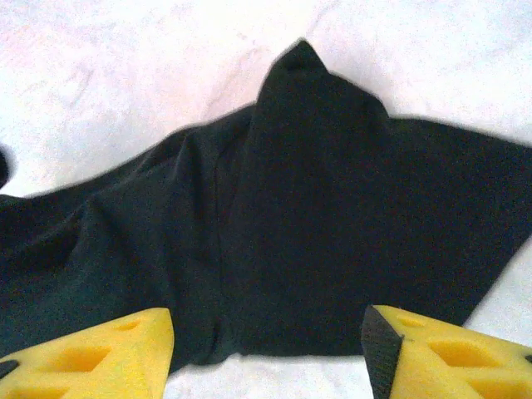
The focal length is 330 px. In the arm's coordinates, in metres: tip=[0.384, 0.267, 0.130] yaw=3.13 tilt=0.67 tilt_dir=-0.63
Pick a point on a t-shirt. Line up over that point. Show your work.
T-shirt: pixel (316, 233)
Spot straight below the gripper: (370, 248)
Error right in the picture ≈ -0.031 m
Error up in the picture ≈ 0.006 m
Picture right, in the arm's axes = (cos(yaw), sin(yaw)) = (cos(3.13), sin(3.13)) = (-1.000, 0.012)
Picture up, in the arm's axes = (-sin(yaw), cos(yaw)) = (-0.012, -1.000)
Move = error right * picture right + error up * picture up = -0.031 * (-1.000, 0.012) + 0.006 * (-0.012, -1.000) = (0.031, -0.006) m
Target = tip + move = (0.384, 0.267) + (0.031, -0.006) = (0.415, 0.261) m
Length of the move = sqrt(0.031^2 + (-0.006)^2) = 0.032 m
Already lined up (within 0.02 m)? 0.032 >= 0.02, so no
